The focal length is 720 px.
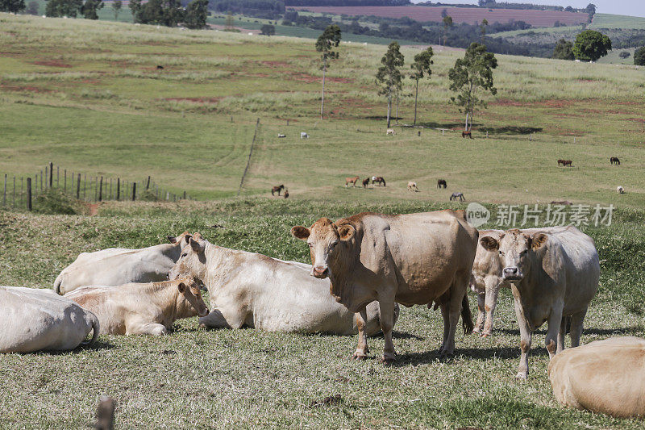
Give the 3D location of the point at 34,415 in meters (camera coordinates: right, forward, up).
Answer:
(-3.38, 8.46, -2.36)

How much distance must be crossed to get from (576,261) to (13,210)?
26609 millimetres

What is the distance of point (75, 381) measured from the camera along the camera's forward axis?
1000 cm

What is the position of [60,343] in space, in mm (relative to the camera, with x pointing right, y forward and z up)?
(-4263, 11742, -2089)

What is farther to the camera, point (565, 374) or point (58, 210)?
point (58, 210)

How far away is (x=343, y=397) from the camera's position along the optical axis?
9.28 m

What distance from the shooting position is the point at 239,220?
83.4 ft

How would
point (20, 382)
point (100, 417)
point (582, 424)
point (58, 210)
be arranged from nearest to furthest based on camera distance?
1. point (100, 417)
2. point (582, 424)
3. point (20, 382)
4. point (58, 210)

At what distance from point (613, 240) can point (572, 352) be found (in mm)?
14816

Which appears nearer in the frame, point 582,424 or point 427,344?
point 582,424

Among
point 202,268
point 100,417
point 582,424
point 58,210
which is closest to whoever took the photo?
point 100,417

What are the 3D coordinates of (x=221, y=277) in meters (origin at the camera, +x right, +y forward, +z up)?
(-2.06, 14.66, -1.28)

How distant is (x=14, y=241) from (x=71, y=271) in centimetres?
654

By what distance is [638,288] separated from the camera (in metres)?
20.1

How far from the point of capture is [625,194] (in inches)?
2185

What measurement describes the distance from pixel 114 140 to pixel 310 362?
6526 centimetres

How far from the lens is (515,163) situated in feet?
228

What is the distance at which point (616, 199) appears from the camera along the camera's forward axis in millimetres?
52906

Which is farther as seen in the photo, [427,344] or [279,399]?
[427,344]

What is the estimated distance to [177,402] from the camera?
9078 mm

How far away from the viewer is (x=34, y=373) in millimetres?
10273

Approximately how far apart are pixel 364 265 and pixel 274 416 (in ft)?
11.5

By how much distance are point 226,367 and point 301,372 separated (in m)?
1.14
